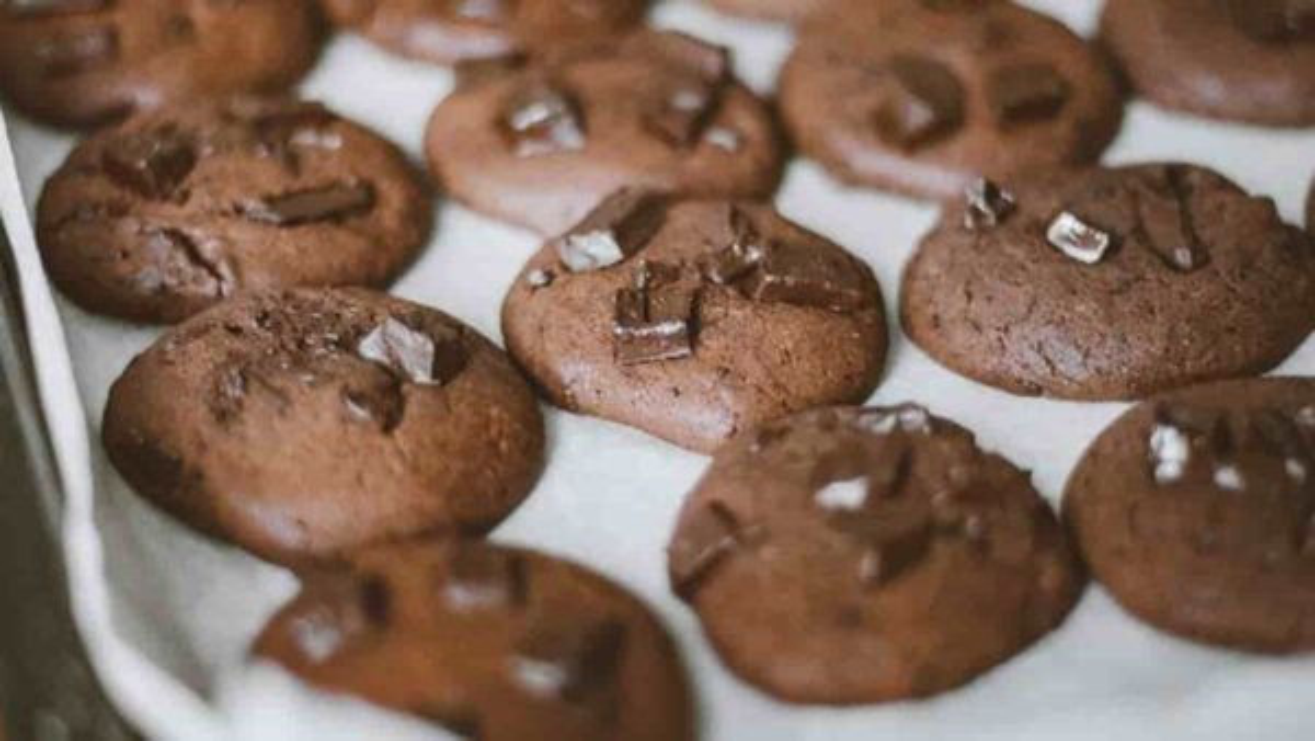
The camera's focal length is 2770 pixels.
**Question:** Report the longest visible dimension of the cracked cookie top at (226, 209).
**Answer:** 2.6 in

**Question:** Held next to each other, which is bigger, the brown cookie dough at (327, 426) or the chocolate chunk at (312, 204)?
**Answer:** The brown cookie dough

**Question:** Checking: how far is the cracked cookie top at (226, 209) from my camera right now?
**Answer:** 18.7 in

